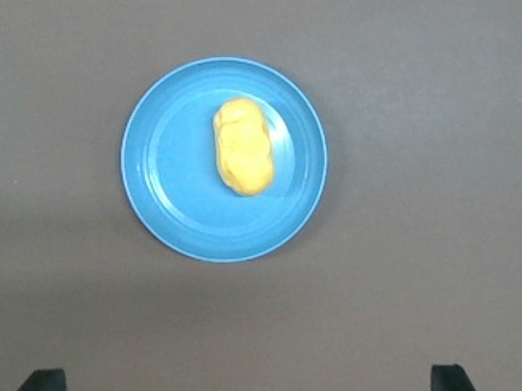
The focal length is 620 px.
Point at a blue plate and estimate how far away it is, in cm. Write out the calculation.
Location: (182, 199)
Edges: (121, 159), (327, 159)
Apparent size = 327 - 121 = 206 px
Real size ≈ 19.8 cm
Distance = focal length × real size / apparent size = 620 × 19.8 / 206 = 59.6 cm
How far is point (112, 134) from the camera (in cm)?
61.3
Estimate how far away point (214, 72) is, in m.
0.602
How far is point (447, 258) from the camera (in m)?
0.624
